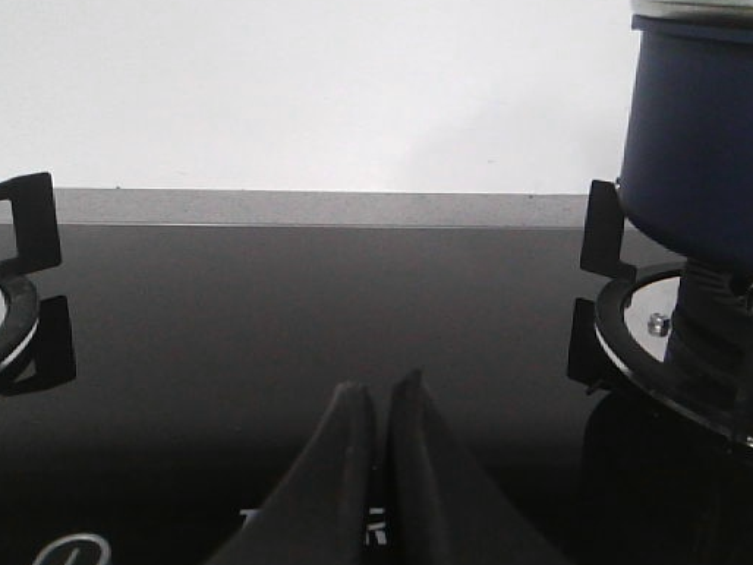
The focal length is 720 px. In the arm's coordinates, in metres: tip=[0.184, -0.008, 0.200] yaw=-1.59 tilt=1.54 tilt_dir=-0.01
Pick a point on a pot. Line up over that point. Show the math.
Pot: at (740, 150)
Spot straight below the gripper: below the picture
Offset right in the picture ≈ 0.124 m
Offset up in the picture ≈ 0.146 m
Picture right, in the arm's axes = (cos(yaw), sin(yaw)) = (cos(-1.59), sin(-1.59)) = (-0.019, -1.000)
Picture up, in the arm's axes = (-sin(yaw), cos(yaw)) = (1.000, -0.019)
Move = offset right · picture right + offset up · picture up = 0.124 · (-0.019, -1.000) + 0.146 · (1.000, -0.019) = (0.144, -0.127) m
Goal = tip + move = (0.184, -0.008) + (0.144, -0.127) = (0.328, -0.135) m
Distance to move = √(0.144² + (-0.127)²) = 0.192 m
Lined up to begin with (within 0.02 m)? 0.192 ≥ 0.02, so no
